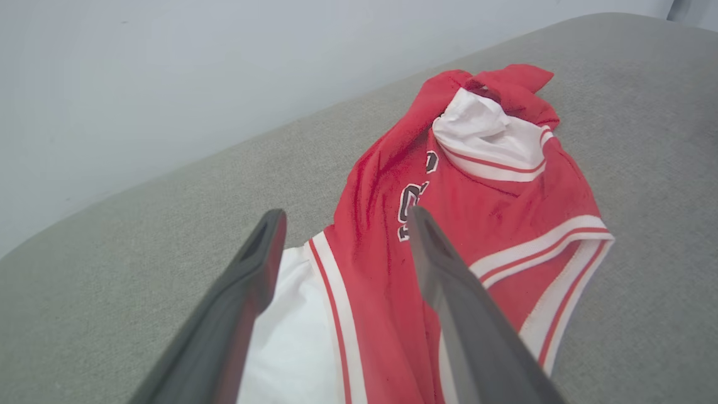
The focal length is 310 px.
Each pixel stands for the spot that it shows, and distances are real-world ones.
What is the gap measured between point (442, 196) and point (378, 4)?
460 mm

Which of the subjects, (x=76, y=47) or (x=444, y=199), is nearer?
(x=444, y=199)

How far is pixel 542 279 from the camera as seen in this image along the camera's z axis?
21.4cm

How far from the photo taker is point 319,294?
23.5 cm

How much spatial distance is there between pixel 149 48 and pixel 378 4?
1.287 ft

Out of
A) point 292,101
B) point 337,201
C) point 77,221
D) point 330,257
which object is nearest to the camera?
point 330,257

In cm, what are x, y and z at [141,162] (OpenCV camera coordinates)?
(-41.0, -7.4, 56.7)

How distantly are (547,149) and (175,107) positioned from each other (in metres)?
0.57

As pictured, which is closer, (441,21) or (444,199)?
(444,199)

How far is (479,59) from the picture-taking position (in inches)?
18.71

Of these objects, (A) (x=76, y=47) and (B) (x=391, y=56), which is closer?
(A) (x=76, y=47)

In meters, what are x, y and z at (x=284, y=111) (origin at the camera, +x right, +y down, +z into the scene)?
(-0.149, -0.182, 0.608)

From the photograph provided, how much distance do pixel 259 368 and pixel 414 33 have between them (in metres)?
0.63

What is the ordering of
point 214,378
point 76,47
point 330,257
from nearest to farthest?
point 214,378, point 330,257, point 76,47

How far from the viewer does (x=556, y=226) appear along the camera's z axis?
22.1cm

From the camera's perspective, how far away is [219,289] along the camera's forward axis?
0.07 meters

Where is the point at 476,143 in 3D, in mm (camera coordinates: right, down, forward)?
(105, -53, 272)

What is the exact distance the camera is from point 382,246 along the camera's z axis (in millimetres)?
244

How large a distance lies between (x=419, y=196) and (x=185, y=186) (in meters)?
0.29

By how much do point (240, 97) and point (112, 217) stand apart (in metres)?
0.30

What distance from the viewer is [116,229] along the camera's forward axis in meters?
0.34

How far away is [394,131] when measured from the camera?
0.29 m

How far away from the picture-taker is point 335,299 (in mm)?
230
